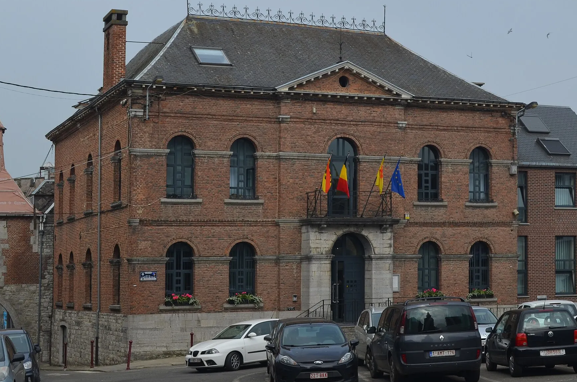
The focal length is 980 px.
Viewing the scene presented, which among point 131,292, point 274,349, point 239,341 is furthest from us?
point 131,292

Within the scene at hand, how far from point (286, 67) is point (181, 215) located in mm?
6540

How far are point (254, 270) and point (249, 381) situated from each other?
36.1ft

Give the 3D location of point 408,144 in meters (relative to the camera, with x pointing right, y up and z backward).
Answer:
(4.23, 1.64, -34.69)

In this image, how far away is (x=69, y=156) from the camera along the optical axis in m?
41.0

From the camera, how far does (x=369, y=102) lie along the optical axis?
1340 inches

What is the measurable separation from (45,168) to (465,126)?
24.8m

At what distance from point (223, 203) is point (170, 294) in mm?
3446

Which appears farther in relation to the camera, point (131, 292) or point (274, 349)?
point (131, 292)

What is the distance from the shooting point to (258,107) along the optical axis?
32770mm

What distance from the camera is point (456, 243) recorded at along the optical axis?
116 ft

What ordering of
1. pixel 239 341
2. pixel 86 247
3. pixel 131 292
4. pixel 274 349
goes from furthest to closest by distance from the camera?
pixel 86 247 > pixel 131 292 > pixel 239 341 > pixel 274 349

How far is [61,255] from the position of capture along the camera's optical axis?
138 feet

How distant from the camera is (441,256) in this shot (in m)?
35.0

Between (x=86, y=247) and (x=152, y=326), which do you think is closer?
(x=152, y=326)

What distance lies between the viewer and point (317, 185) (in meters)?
33.3

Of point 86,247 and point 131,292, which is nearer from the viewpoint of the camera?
point 131,292

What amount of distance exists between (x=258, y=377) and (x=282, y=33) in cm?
1715

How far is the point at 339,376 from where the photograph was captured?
18.7 metres

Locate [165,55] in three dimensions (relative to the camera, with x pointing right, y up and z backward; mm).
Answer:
(-4122, 4528, -32865)

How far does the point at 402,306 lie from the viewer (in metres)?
19.6

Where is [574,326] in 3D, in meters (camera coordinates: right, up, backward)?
(5.65, -2.68, -19.54)

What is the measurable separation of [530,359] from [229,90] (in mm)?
15737
